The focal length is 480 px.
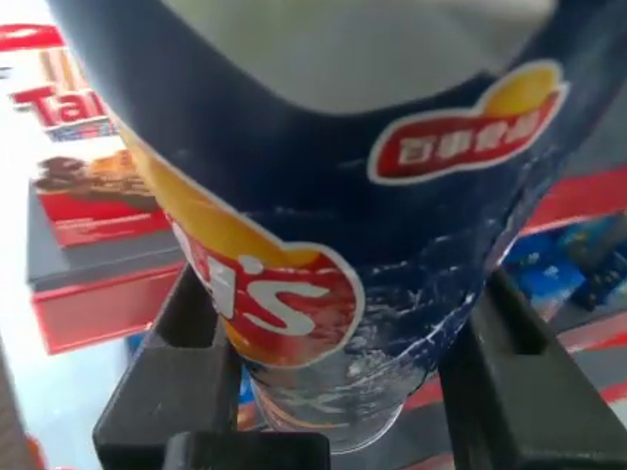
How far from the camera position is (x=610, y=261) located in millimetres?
740

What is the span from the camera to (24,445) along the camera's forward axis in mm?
268

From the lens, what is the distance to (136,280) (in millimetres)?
285

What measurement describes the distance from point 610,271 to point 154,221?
0.710 metres

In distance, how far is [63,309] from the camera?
273mm

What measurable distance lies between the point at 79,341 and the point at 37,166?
0.111 m

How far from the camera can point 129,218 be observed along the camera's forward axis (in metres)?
0.284

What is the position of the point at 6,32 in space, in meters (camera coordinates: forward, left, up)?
(0.187, 0.124, 0.082)

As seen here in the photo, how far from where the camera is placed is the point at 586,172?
401 millimetres

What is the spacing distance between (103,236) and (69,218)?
0.025 m

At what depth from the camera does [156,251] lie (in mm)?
294

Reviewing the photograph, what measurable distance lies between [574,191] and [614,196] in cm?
4.6

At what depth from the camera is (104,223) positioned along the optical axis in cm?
28.1

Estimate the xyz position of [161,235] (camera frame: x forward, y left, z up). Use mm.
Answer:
(301, 97, 0)

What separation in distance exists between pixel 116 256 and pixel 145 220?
0.093 feet

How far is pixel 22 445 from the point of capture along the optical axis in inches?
10.52

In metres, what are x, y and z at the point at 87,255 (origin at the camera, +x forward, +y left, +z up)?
(0.285, 0.138, -0.012)
